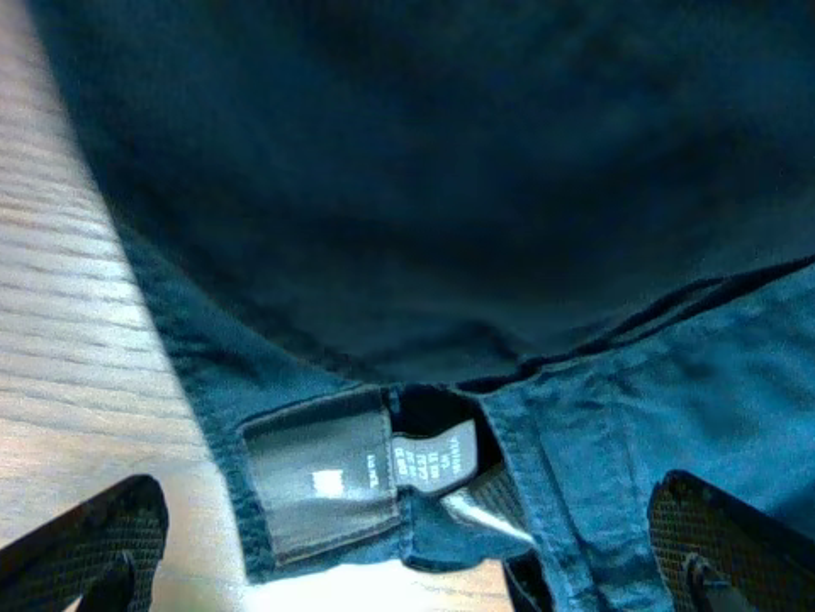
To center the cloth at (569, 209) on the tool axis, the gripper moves 4 cm right and 3 cm up.
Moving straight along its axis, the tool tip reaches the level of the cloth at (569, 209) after 7 cm.
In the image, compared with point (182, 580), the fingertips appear higher.
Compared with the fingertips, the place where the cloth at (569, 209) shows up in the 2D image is higher.
